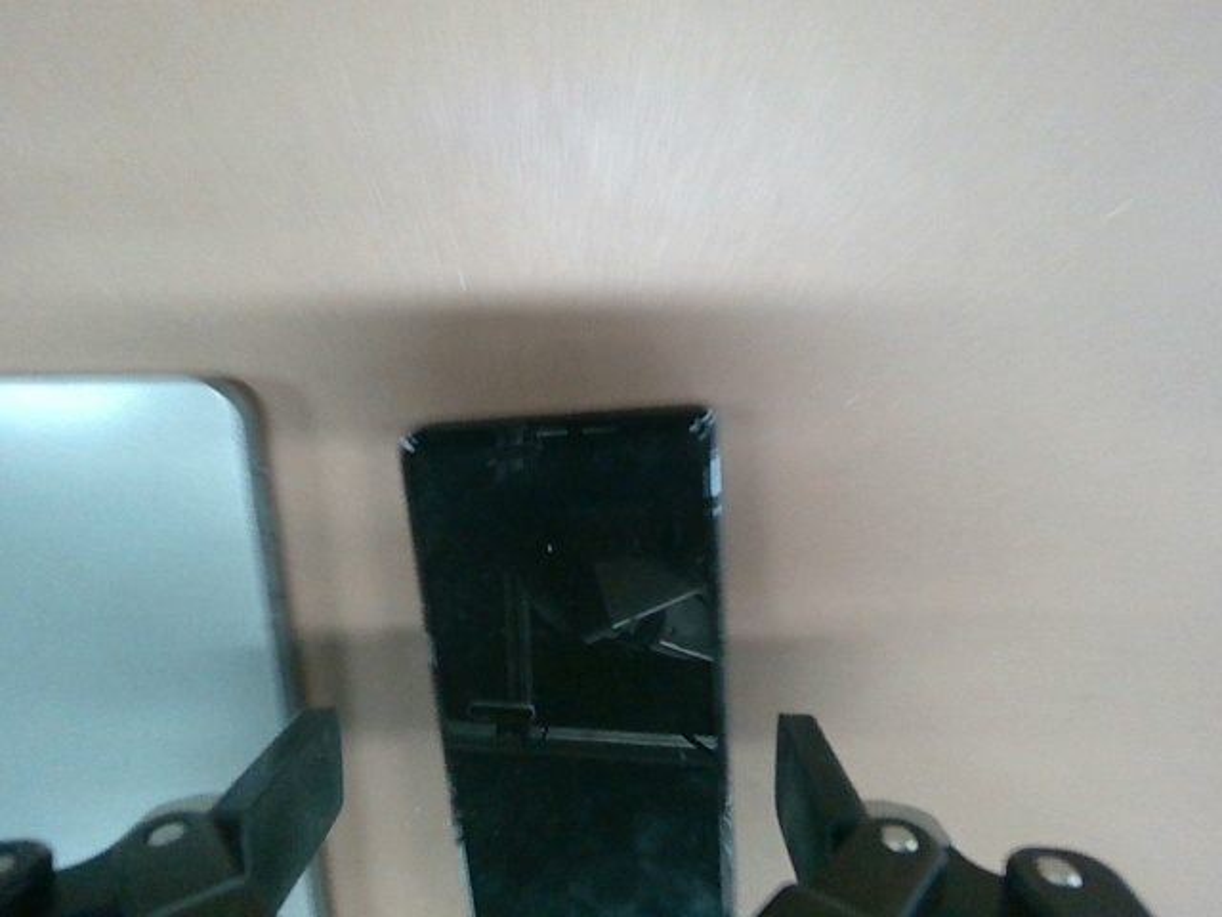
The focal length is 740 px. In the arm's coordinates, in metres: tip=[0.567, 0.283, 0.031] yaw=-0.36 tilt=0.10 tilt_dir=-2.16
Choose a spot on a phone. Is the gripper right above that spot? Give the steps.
Phone: at (575, 652)
Where the gripper would land: (570, 703)
Gap right in the picture: about 0.001 m
Gap up in the picture: about 0.013 m
Picture right, in the arm's axes = (cos(yaw), sin(yaw)) = (cos(-0.36), sin(-0.36)) = (0.936, -0.352)
Picture up, in the arm's axes = (-sin(yaw), cos(yaw)) = (0.352, 0.936)
Move = gap right * picture right + gap up * picture up = 0.001 * (0.936, -0.352) + 0.013 * (0.352, 0.936) = (0.006, 0.012) m
Target = tip + move = (0.567, 0.283) + (0.006, 0.012) = (0.573, 0.295) m
Distance to move = sqrt(0.006^2 + 0.012^2) = 0.013 m
Lined up (within 0.02 m)? 0.013 < 0.02, so yes
